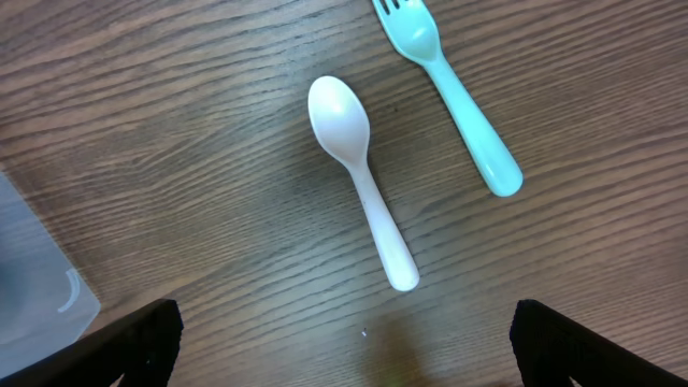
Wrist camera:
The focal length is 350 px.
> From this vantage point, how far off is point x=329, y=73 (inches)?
8.1 in.
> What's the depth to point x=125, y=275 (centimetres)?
25.2 cm.
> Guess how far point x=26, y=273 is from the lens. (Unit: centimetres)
24.9 cm.
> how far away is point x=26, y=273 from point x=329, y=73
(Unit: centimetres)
25.8 cm.
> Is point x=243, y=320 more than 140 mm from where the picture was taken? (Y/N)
Y.
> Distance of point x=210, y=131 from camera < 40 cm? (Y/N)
Y.
